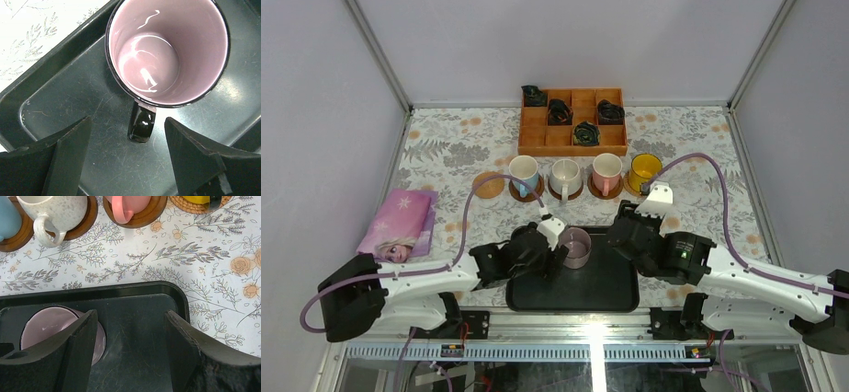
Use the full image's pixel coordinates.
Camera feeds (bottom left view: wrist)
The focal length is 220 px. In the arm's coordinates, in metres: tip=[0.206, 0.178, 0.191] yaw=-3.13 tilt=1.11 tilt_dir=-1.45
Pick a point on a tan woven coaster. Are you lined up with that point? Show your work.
Tan woven coaster: pixel (188, 209)
Going straight down, the gripper lands at: (159, 328)
Offset right in the image ≈ 0.053 m
Offset up in the image ≈ 0.184 m
Image right, in the arm's axes = (cos(yaw), sin(yaw)) = (cos(-3.13), sin(-3.13)) = (-1.000, -0.012)
Image up, in the arm's axes = (-sin(yaw), cos(yaw)) = (0.012, -1.000)
Move = offset right * image right + offset up * image up = 0.053 * (-1.000, -0.012) + 0.184 * (0.012, -1.000) = (-0.051, -0.185) m
Target = tip + move = (0.206, 0.178) + (-0.051, -0.185) = (0.155, -0.007) m
Distance to move = sqrt((-0.051)^2 + (-0.185)^2) = 0.192 m
Lined up (within 0.02 m)? 0.192 >= 0.02, so no
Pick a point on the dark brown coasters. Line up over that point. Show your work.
Dark brown coasters: pixel (146, 215)
Going straight down, the gripper lands at: (159, 328)
Offset right in the image ≈ -0.013 m
Offset up in the image ≈ 0.178 m
Image right, in the arm's axes = (cos(yaw), sin(yaw)) = (cos(-3.13), sin(-3.13)) = (-1.000, -0.012)
Image up, in the arm's axes = (-sin(yaw), cos(yaw)) = (0.012, -1.000)
Move = offset right * image right + offset up * image up = -0.013 * (-1.000, -0.012) + 0.178 * (0.012, -1.000) = (0.015, -0.178) m
Target = tip + move = (0.206, 0.178) + (0.015, -0.178) = (0.221, 0.000) m
Distance to move = sqrt(0.015^2 + (-0.178)^2) = 0.179 m
Lined up to begin with (within 0.02 m)? 0.179 >= 0.02, so no
